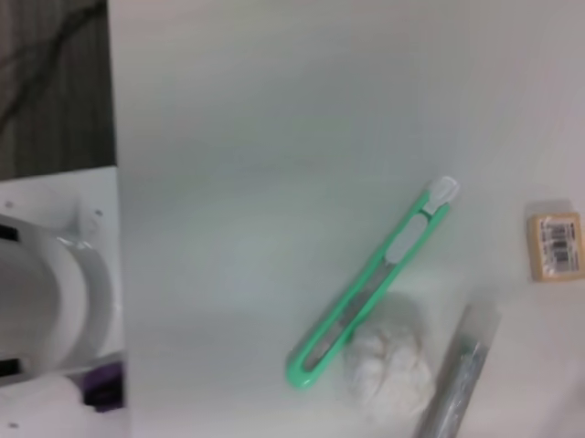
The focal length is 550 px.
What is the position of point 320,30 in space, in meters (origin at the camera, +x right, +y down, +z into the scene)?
(0.012, -0.103, 0.301)

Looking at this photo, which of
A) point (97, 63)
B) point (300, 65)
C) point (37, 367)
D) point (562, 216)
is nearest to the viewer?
point (562, 216)

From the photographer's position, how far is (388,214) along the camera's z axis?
28.0cm

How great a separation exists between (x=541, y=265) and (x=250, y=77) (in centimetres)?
17.5

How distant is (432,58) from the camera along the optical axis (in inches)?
11.54

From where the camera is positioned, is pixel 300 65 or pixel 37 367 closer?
pixel 300 65

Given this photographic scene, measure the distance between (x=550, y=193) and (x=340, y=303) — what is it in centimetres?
11.8

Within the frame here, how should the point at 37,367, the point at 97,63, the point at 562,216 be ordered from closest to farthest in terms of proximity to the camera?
the point at 562,216 < the point at 37,367 < the point at 97,63

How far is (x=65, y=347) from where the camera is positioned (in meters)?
0.724

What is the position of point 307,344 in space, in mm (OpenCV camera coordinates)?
(4, 60, 266)

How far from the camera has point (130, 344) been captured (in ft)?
0.913

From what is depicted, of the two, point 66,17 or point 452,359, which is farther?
point 66,17

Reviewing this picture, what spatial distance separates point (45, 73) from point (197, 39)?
1154mm

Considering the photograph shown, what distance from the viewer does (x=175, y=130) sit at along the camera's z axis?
297 mm

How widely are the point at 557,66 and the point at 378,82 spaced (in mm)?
91

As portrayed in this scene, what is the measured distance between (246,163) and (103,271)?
56.9cm

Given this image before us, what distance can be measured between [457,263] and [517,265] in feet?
0.093

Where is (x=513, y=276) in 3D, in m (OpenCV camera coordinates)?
(0.104, 0.027, 0.271)

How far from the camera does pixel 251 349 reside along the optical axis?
0.273 m

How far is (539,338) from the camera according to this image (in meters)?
0.265

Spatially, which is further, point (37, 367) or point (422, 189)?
point (37, 367)

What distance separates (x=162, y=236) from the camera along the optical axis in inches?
11.28

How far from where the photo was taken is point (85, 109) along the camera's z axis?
4.170 ft
